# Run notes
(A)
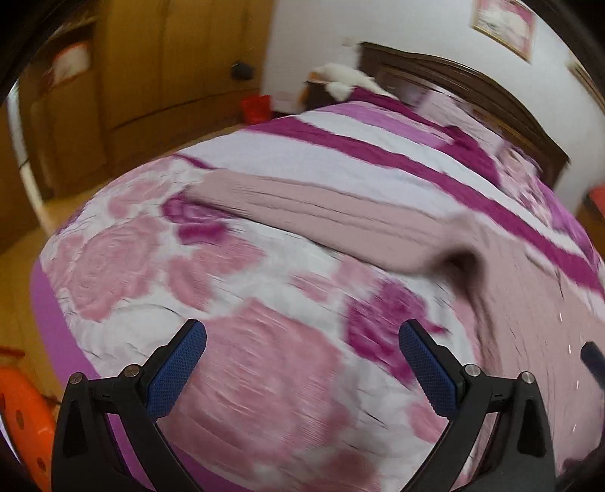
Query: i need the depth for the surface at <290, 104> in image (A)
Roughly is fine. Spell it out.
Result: One hundred ninety-three centimetres.
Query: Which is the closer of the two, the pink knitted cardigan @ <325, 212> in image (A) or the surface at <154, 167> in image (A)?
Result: The pink knitted cardigan @ <325, 212> in image (A).
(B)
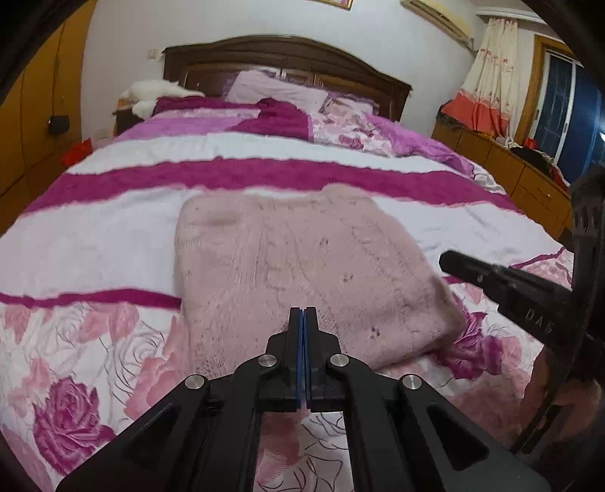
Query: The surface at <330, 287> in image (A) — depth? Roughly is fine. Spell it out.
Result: Eighteen centimetres.
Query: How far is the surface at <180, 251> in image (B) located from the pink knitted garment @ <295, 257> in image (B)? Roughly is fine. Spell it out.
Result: Nine centimetres.
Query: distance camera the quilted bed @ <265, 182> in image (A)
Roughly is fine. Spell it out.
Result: Twenty-seven centimetres.
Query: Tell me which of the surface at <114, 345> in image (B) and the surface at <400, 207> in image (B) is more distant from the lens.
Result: The surface at <400, 207> in image (B).
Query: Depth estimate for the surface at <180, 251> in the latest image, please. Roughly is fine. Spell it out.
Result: Fifteen centimetres.
